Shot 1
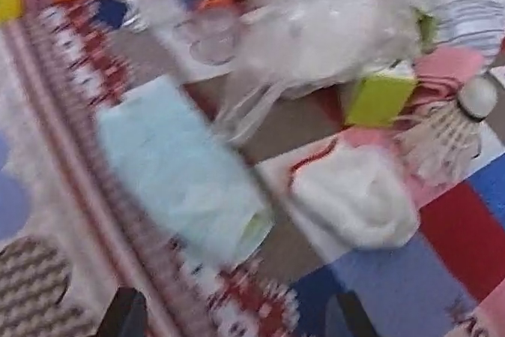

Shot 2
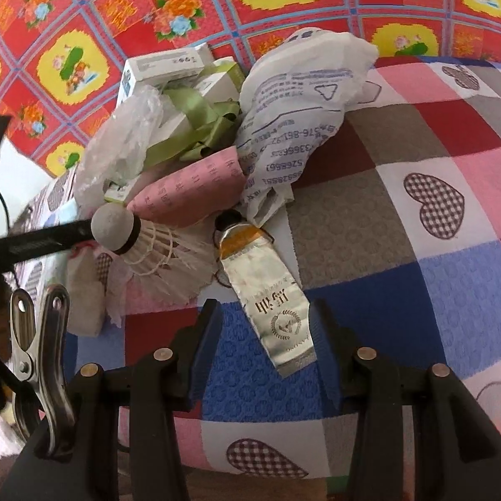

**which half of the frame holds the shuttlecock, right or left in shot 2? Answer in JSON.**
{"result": "left"}

